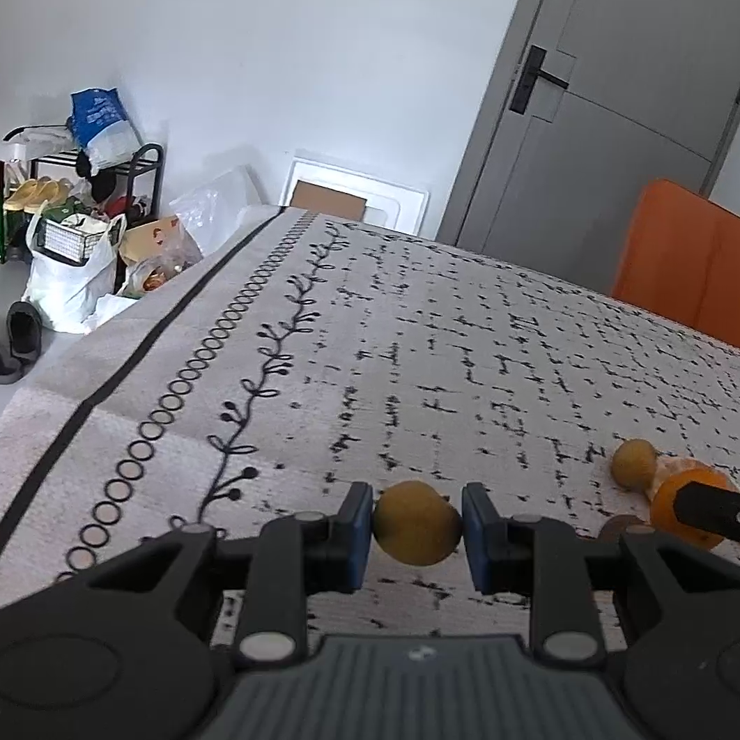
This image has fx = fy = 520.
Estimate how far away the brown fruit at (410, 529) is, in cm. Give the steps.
Actual size ≈ 2.1 cm
Opposite edges: (388, 553), (442, 497)
Size in pixels = √((442 - 388)² + (553 - 497)²) = 78 px
Depth = focal length × actual size / size in pixels = 520 × 2.1 / 78 = 14.0 cm
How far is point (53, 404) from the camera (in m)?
0.18
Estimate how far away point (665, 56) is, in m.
1.36
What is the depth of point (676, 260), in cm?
75.4
